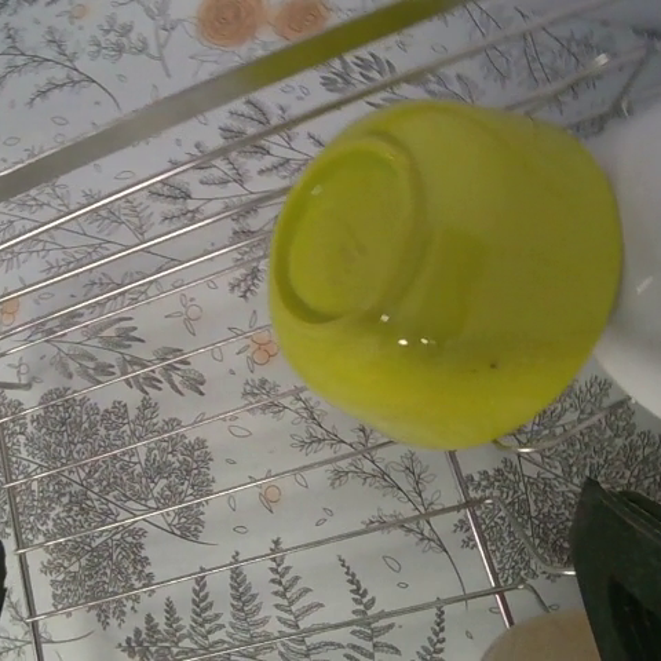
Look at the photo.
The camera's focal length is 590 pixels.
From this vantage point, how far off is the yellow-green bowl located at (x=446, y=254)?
0.147 m.
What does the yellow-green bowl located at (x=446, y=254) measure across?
0.099 m.
